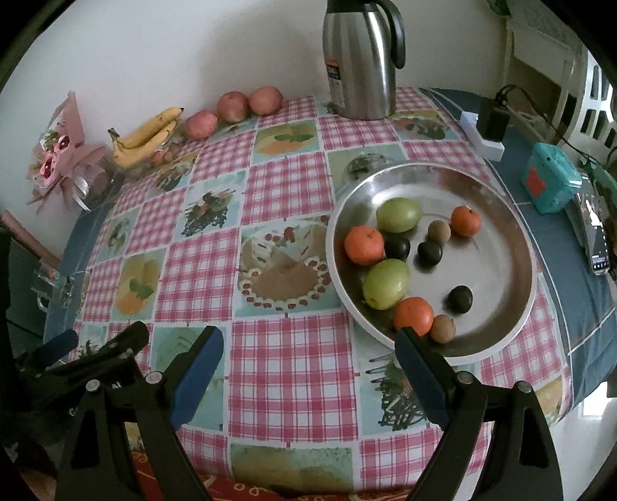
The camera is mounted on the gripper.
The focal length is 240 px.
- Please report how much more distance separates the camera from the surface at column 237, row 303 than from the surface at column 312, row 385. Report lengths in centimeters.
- 5.6 cm
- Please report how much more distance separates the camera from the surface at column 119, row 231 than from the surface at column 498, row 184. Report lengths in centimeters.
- 12.5 cm
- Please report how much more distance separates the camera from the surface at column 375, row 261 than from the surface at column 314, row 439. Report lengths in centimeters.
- 5.5 cm
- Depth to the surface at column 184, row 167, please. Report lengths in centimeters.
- 41.0 cm
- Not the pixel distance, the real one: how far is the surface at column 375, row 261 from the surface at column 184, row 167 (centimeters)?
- 41.7 cm
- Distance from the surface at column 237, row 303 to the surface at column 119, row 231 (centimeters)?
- 36.2 cm
